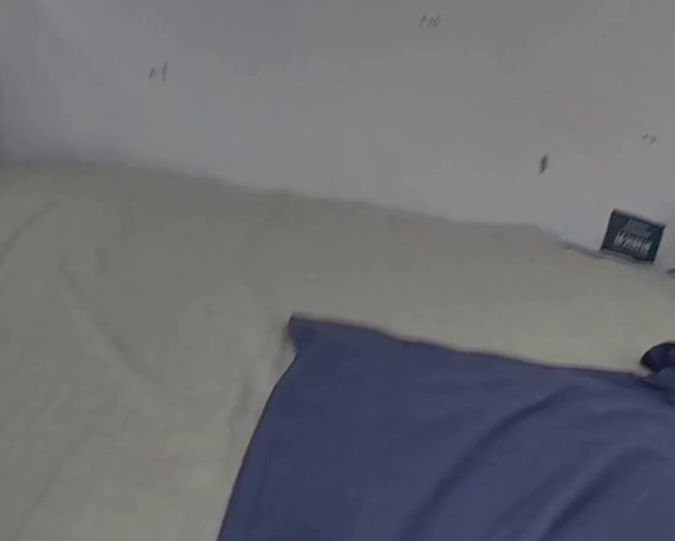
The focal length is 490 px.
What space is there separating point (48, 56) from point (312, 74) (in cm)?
74.3

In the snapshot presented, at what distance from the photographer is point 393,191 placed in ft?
3.926

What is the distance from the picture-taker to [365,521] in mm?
283

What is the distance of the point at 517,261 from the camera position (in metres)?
0.852

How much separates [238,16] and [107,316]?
90.7cm

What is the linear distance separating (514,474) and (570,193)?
99.9cm

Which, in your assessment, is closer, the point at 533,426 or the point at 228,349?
the point at 533,426

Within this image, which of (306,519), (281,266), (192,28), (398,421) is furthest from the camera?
(192,28)

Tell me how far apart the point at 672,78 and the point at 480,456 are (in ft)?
3.921

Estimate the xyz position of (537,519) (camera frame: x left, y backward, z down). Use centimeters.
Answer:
(-14.8, -29.9, 17.4)

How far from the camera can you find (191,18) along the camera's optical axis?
1.086 metres

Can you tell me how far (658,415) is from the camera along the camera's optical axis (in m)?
0.436

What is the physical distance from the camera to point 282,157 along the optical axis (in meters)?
1.192

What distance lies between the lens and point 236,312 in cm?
51.1

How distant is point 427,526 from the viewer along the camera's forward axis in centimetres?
28.5

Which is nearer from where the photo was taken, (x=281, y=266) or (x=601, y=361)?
(x=601, y=361)

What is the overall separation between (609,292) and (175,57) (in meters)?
1.107

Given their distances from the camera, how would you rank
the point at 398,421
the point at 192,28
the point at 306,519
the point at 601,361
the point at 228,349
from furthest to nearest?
the point at 192,28, the point at 601,361, the point at 228,349, the point at 398,421, the point at 306,519

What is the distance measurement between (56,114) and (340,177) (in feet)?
2.676

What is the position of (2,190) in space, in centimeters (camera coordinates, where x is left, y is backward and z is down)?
(71.1, -88.1, -20.6)

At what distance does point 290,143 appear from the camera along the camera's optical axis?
117.9cm

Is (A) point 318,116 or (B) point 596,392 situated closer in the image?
(B) point 596,392

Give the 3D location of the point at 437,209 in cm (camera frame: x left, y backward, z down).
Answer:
(-24.9, -120.4, -15.7)
